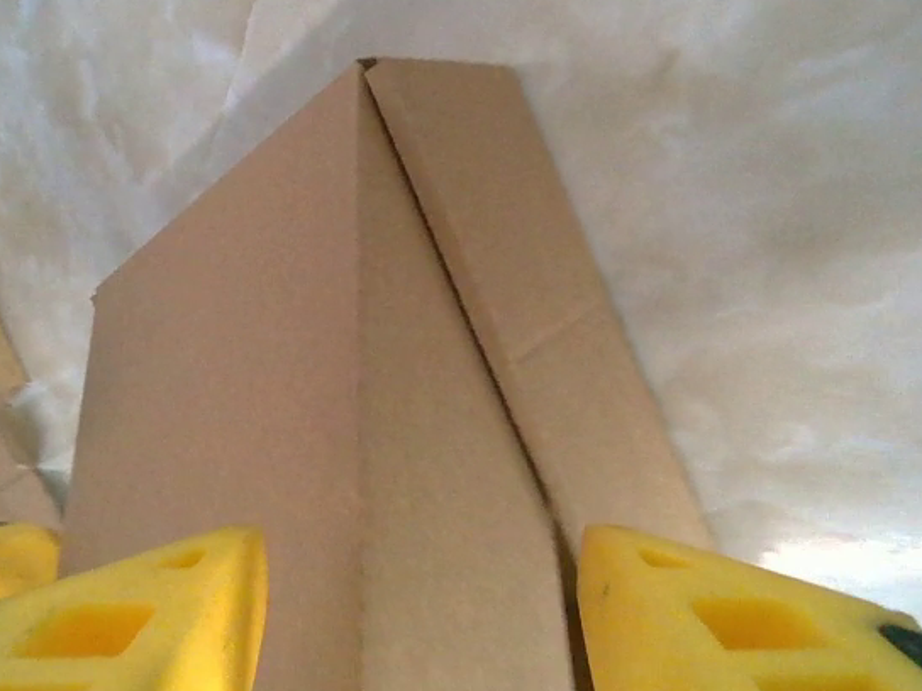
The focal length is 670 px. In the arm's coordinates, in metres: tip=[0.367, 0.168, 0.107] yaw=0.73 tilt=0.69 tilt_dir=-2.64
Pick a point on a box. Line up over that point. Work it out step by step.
Box: pixel (319, 368)
Going straight down, the gripper lands at: (659, 358)
Gap right in the image ≈ -0.037 m
Gap up in the image ≈ 0.014 m
Image right, in the arm's axes = (cos(yaw), sin(yaw)) = (cos(0.73), sin(0.73)) = (0.745, 0.667)
Image up, in the arm's axes = (-sin(yaw), cos(yaw)) = (-0.667, 0.745)
Move = gap right × image right + gap up × image up = -0.037 × (0.745, 0.667) + 0.014 × (-0.667, 0.745) = (-0.037, -0.014) m
Target = tip + move = (0.367, 0.168) + (-0.037, -0.014) = (0.330, 0.154) m
Length of the move = √((-0.037)² + (-0.014)²) = 0.040 m
Lined up before the move (within 0.02 m)? 0.040 ≥ 0.02, so no
